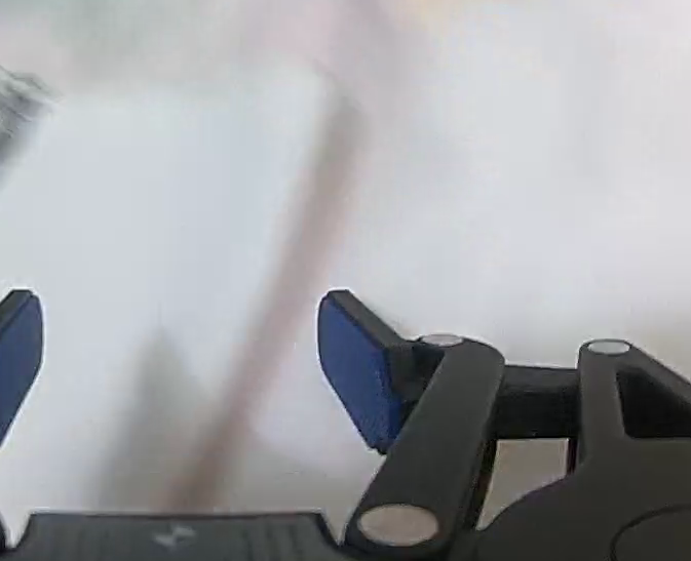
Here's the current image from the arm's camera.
The actual distance between point x=567, y=276 and point x=389, y=179 is close to 60mm.
The depth of point x=567, y=276 is 172mm.
From the lens, point x=389, y=179 is about 208mm away.
